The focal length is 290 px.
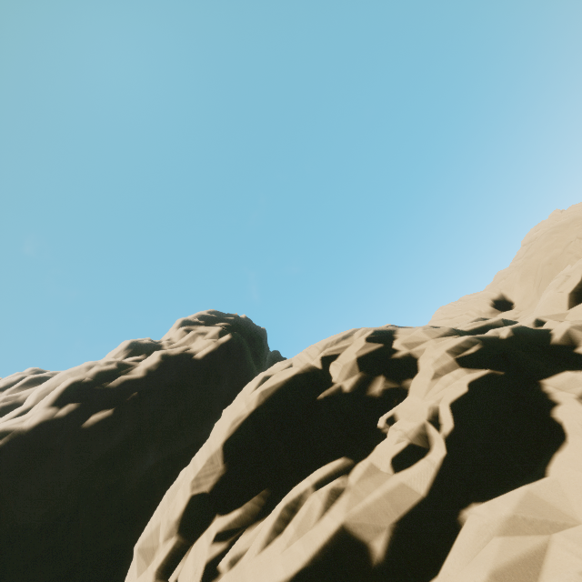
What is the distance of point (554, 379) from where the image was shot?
1052 centimetres

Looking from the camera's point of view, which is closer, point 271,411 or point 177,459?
point 271,411

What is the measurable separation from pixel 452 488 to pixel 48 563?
78.5ft

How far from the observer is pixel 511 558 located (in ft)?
21.6

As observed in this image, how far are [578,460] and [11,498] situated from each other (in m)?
29.9

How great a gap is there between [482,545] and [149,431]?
79.9 feet

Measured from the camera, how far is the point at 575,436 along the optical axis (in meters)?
8.62

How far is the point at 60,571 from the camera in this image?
17.8m

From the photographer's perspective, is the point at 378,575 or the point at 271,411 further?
the point at 271,411

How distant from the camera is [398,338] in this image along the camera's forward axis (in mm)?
14836

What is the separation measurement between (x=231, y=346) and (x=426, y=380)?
24707 mm

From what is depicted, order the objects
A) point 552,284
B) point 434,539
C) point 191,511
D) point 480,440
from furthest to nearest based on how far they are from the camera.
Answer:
point 552,284, point 191,511, point 480,440, point 434,539

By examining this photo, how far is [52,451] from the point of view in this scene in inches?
836

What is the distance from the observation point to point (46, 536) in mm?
18516

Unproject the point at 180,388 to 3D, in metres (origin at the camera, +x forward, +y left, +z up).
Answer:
(27.22, 10.33, -9.14)

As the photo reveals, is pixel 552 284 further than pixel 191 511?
Yes

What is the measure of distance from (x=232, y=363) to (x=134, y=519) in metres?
15.0

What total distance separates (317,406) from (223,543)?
5530mm

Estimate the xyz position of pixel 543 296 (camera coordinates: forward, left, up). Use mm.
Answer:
(16172, -14024, -328)

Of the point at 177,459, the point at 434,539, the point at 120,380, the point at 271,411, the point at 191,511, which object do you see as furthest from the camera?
the point at 120,380

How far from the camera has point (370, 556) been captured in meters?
7.43

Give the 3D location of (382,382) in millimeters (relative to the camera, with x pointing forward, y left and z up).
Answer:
(12914, -4056, -4056)

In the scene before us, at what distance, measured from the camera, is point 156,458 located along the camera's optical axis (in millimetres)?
23938
